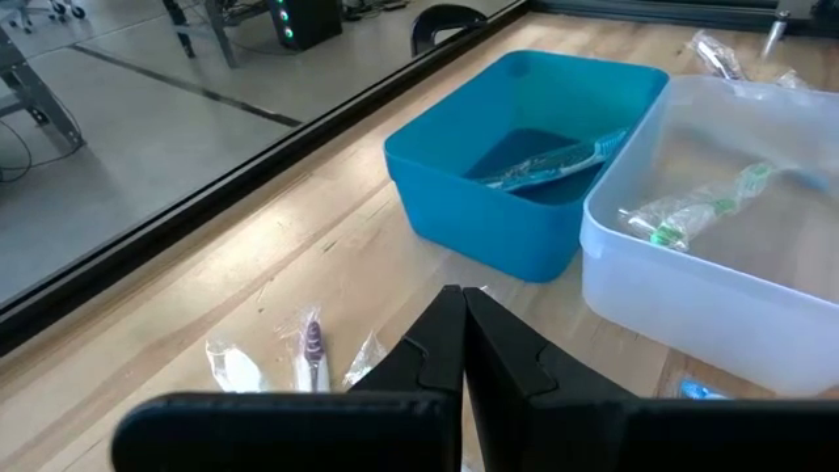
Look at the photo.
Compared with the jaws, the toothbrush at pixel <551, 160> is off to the right.
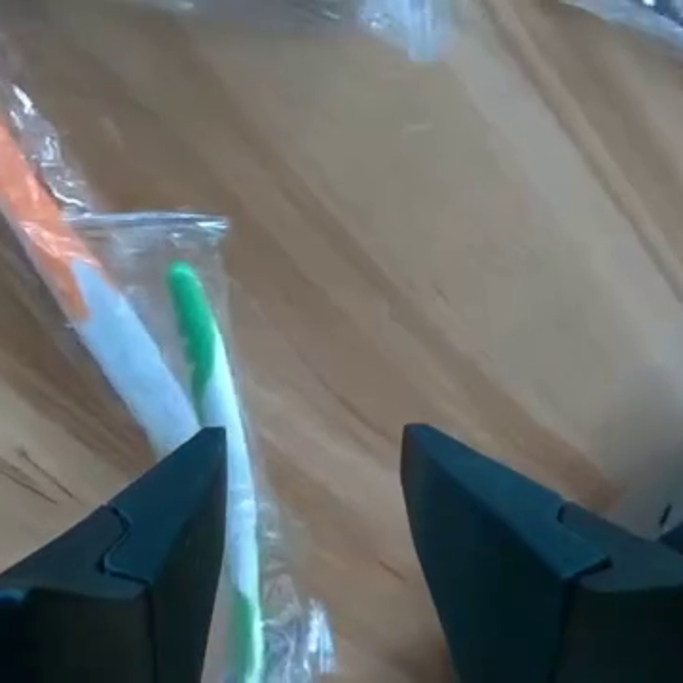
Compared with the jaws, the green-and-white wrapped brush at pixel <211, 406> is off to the left.
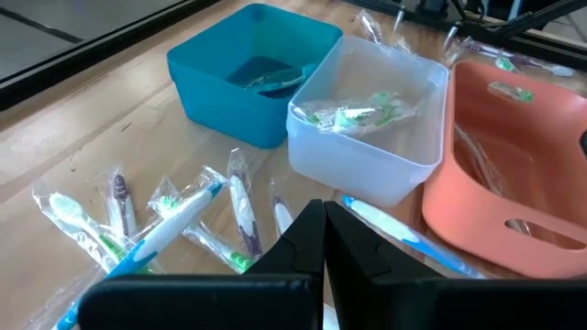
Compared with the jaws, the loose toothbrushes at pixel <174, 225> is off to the left.
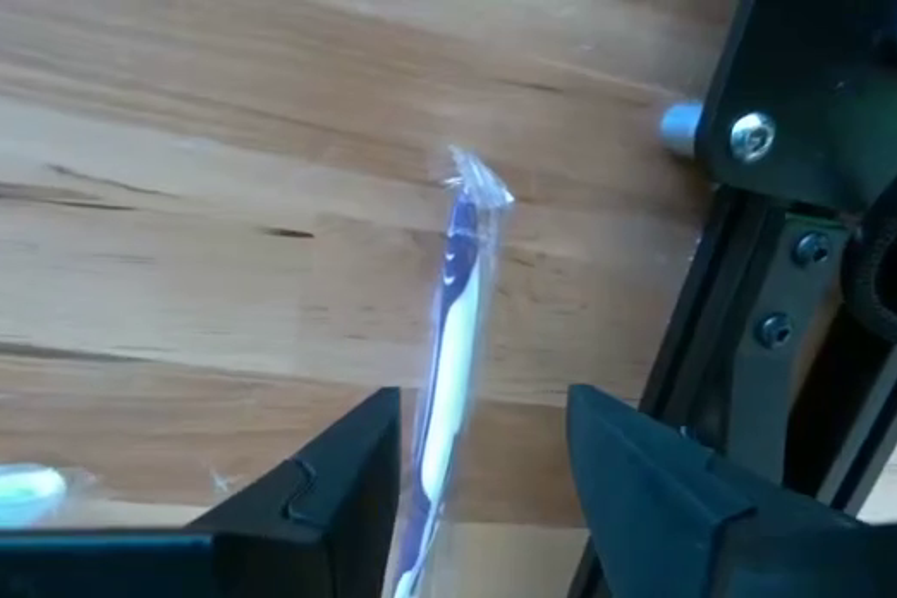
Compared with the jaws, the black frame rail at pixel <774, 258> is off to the right.
